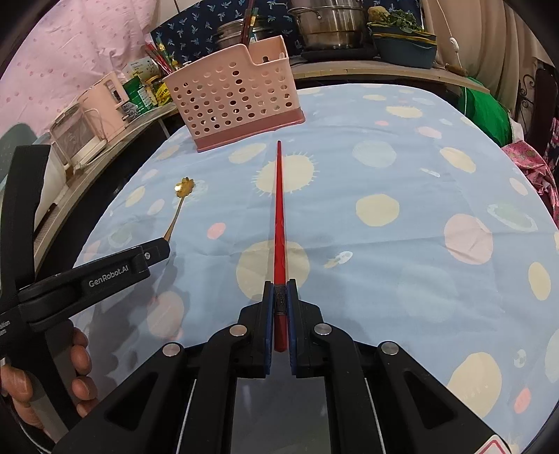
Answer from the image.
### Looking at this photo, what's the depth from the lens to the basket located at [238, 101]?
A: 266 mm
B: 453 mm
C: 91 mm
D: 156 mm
A

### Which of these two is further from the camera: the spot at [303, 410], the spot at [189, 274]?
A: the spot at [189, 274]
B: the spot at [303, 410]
A

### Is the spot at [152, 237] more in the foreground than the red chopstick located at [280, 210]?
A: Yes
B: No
B

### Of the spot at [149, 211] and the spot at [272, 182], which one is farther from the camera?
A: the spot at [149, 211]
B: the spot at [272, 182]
A

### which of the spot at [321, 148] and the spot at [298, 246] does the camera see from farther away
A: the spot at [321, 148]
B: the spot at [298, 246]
A

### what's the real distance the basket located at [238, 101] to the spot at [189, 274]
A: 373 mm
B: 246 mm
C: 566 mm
B

